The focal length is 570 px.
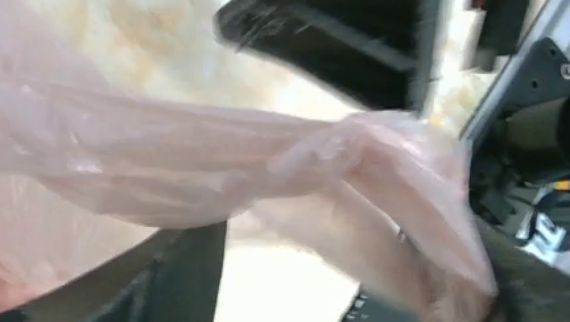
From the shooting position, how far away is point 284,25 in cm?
18.1

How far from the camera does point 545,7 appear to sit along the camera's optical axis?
47.7cm

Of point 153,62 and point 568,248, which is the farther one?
point 568,248

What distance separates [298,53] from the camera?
0.186 meters

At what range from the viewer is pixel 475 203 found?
0.408m

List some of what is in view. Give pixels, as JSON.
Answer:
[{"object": "trash bags", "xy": [23, 137]}]

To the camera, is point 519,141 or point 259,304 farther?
point 519,141

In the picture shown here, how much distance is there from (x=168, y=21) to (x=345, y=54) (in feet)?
0.629

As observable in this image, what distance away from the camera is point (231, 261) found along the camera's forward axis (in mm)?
343

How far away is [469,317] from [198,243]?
5.6 cm

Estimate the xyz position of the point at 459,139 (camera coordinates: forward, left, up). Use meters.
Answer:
(0.425, -0.133, 0.017)

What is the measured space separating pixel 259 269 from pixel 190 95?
11.2cm

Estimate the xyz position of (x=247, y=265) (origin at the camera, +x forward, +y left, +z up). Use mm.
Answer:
(347, 22, -62)

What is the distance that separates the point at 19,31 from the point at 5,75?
0.084ft

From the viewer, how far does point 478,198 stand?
1.357ft

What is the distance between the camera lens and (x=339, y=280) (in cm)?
37.1

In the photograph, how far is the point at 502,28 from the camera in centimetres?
16.1
